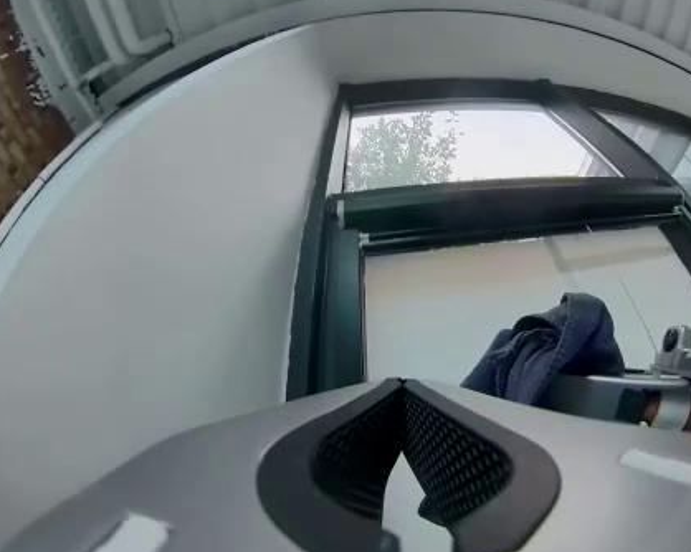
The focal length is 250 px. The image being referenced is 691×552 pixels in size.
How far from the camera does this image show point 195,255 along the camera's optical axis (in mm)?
198

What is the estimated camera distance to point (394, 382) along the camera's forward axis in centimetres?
10.2

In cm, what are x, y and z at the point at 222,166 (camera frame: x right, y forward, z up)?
(-12.6, 23.2, 10.7)

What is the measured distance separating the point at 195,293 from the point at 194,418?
95 mm

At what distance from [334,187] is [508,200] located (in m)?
0.369

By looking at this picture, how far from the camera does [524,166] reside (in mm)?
664

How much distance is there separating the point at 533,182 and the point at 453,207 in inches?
7.24

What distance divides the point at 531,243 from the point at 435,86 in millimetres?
905

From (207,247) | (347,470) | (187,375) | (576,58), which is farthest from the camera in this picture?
(576,58)

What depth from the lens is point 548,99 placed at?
2.348 ft

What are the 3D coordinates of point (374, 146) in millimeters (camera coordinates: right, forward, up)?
(98, 884, 499)

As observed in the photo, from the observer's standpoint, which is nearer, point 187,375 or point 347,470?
point 347,470

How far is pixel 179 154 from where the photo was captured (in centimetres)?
17.8

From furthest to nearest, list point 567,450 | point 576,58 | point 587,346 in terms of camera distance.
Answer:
point 576,58
point 587,346
point 567,450

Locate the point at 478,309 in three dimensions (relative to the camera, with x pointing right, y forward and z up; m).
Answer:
(0.220, 0.377, -0.060)

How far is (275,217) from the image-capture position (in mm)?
343

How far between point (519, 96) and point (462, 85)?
0.299m

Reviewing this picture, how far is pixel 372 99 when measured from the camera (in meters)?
0.954

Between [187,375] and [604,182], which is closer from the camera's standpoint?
[187,375]

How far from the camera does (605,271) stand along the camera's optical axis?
0.337 meters

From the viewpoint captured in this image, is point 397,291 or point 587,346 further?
point 397,291

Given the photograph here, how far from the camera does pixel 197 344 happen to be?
18.6 cm

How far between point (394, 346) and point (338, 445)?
12.82 inches
